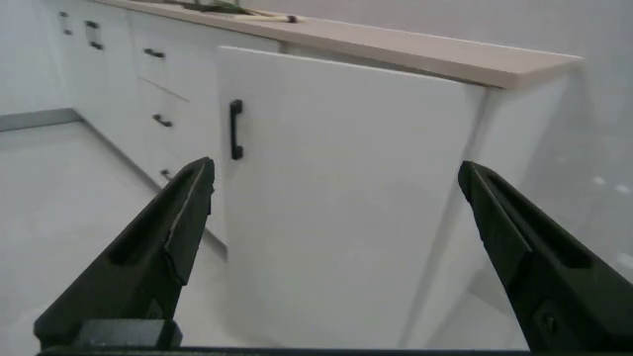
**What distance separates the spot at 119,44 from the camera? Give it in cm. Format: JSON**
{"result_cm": 110.7}

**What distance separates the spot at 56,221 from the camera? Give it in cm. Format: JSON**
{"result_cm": 131.2}

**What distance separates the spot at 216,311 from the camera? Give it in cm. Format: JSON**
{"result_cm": 98.0}

